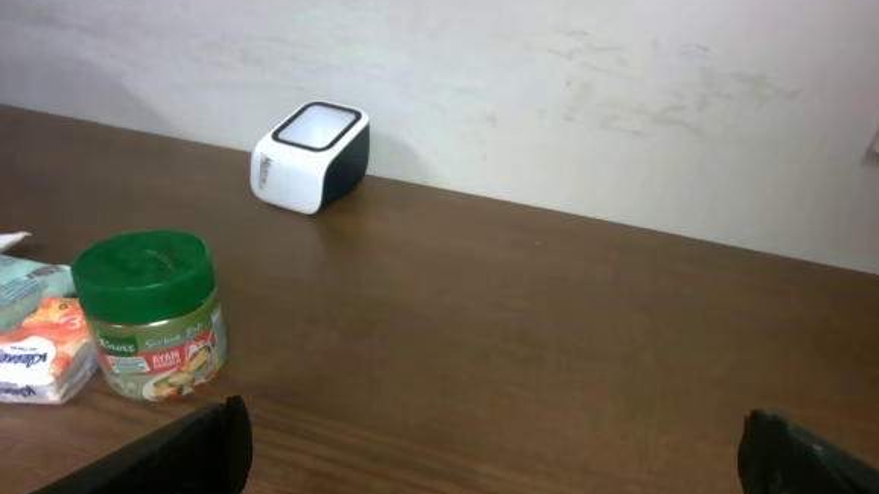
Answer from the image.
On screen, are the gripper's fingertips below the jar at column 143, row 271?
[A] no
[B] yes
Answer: [B] yes
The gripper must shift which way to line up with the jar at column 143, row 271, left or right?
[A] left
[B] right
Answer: [A] left
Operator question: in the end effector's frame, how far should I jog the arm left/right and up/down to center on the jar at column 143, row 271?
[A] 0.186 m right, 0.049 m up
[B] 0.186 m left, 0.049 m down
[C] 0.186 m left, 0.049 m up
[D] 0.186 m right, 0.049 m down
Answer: [B] 0.186 m left, 0.049 m down
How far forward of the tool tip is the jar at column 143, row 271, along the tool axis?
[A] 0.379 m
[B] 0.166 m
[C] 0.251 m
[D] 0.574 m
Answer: [B] 0.166 m
